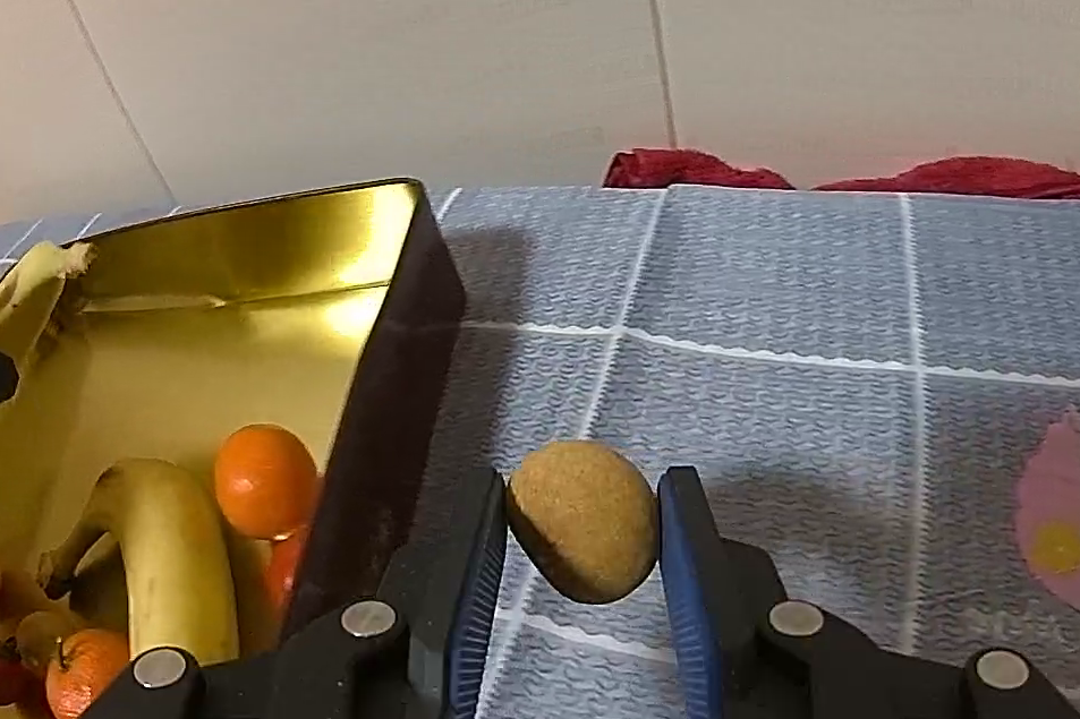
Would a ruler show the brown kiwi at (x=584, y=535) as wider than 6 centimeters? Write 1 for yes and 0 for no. 0
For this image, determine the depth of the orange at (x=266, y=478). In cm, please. 18.6 centimeters
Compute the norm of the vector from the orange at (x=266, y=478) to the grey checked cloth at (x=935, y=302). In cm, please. 22.7 centimeters
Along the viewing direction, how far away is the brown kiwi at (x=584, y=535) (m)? 0.107 meters
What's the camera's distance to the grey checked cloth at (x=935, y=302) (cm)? 22.3 centimeters
